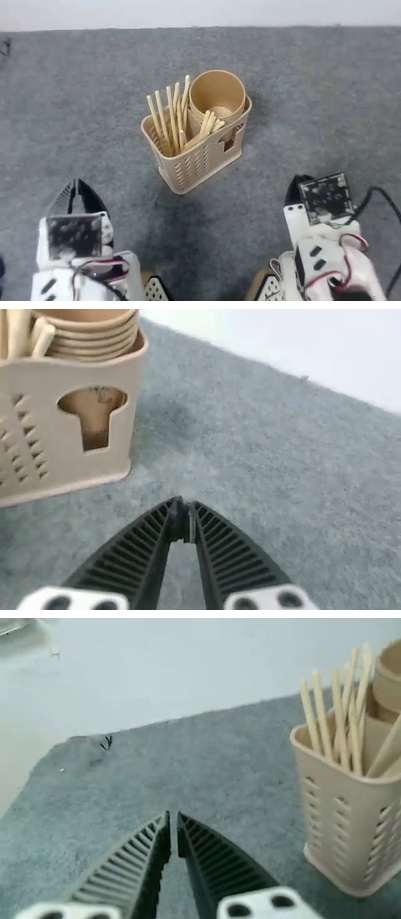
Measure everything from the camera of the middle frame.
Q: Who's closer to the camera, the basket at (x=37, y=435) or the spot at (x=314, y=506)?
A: The closer one is the basket at (x=37, y=435).
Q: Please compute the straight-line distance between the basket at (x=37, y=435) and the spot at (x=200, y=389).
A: Just about 10.1in.
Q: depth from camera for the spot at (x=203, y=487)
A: Roughly 12.5in.
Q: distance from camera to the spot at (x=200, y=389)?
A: 16.6in, roughly.
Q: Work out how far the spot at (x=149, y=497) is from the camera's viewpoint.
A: About 11.7in from the camera.
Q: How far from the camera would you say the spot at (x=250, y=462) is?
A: I'd say 13.9in.
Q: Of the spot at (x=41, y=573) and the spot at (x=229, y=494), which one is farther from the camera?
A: the spot at (x=229, y=494)
